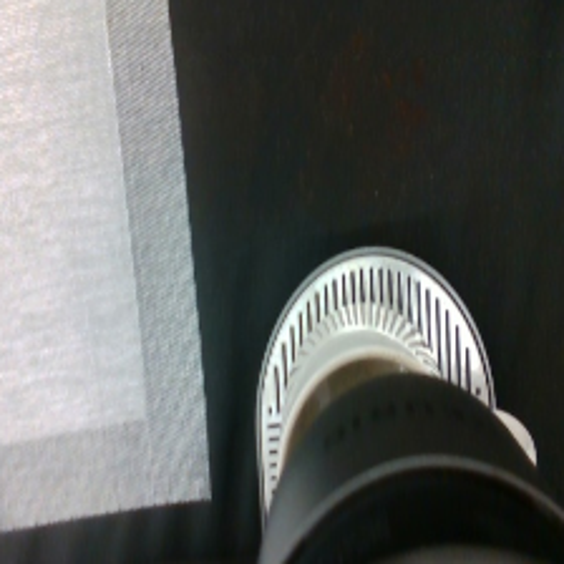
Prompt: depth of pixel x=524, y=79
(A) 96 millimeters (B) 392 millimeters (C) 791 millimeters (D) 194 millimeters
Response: B

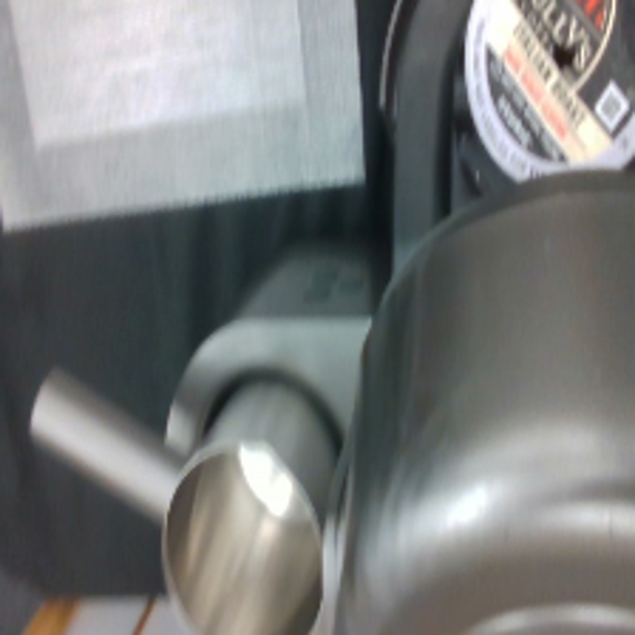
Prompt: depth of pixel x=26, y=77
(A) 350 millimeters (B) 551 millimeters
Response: B

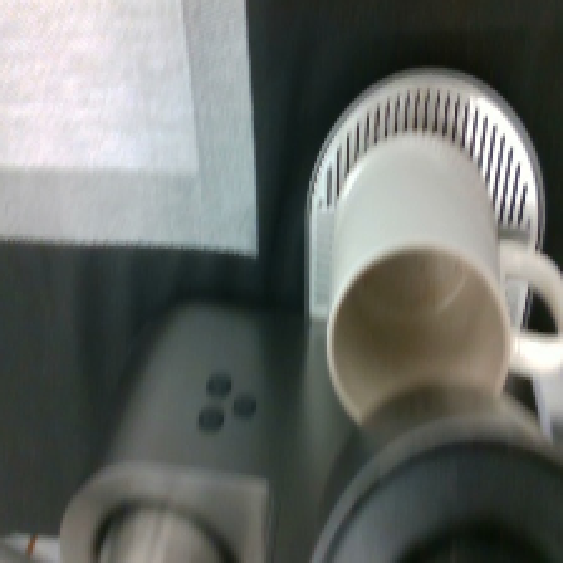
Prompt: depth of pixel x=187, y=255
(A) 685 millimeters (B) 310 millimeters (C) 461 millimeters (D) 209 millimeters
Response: C

